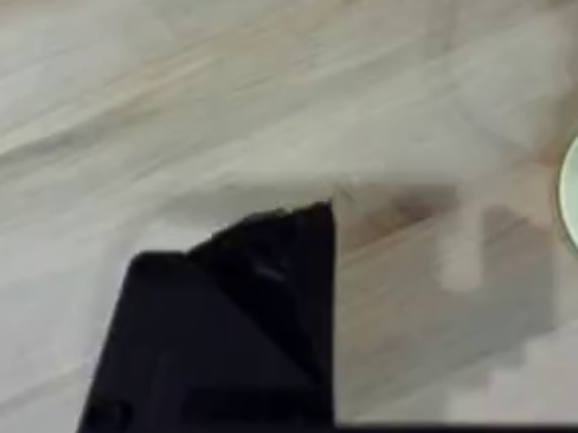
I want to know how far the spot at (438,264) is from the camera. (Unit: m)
Roughly 0.445 meters.

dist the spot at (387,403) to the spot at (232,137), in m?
Roughly 0.185 meters.

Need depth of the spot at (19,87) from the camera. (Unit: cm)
Roughly 45.8 centimeters.

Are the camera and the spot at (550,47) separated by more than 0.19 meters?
Yes.

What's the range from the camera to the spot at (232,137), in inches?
Roughly 17.8 inches.

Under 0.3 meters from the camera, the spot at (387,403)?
No.

